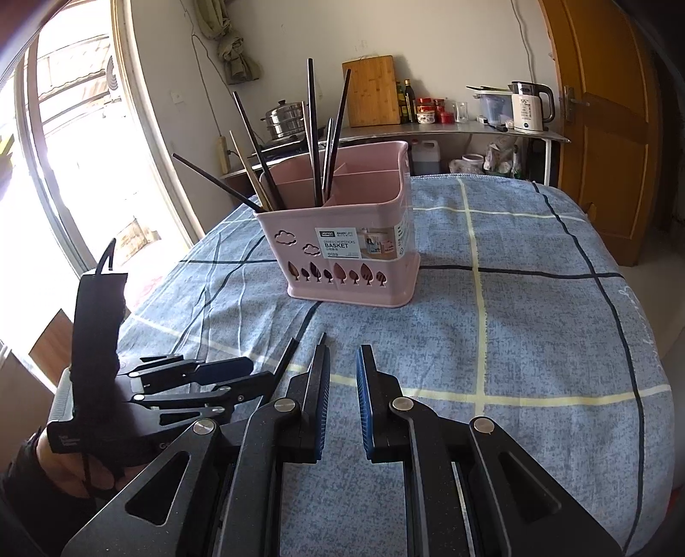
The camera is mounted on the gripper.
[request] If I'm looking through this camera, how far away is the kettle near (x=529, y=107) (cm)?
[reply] Roughly 68.0 cm.
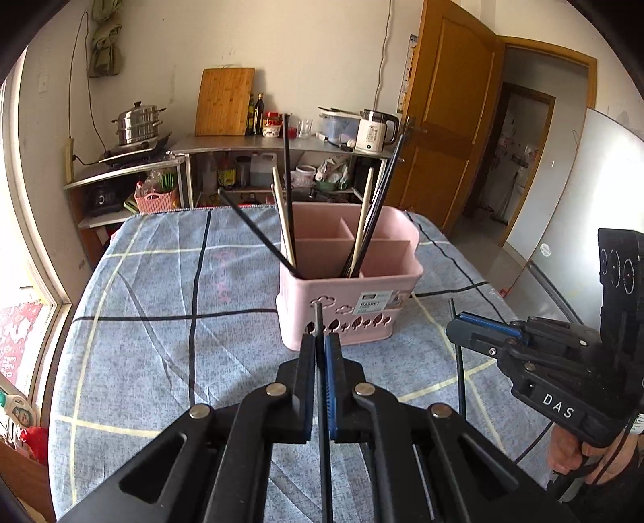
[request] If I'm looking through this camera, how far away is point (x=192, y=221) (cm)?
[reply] Roughly 46.3 cm.
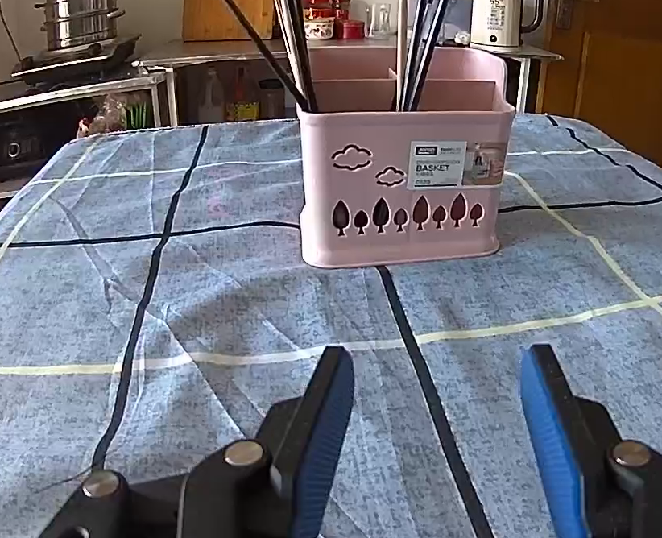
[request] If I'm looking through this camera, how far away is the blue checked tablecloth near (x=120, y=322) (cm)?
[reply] Roughly 29.7 cm.
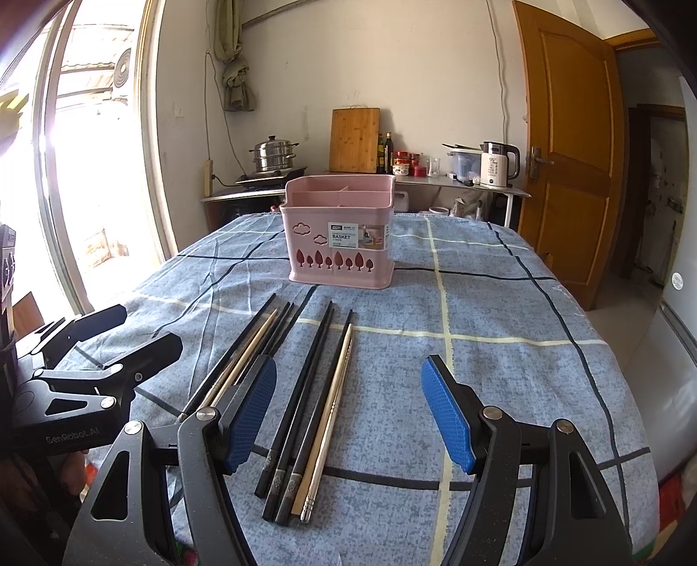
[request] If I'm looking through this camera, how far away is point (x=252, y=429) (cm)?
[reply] Roughly 8.1 cm.
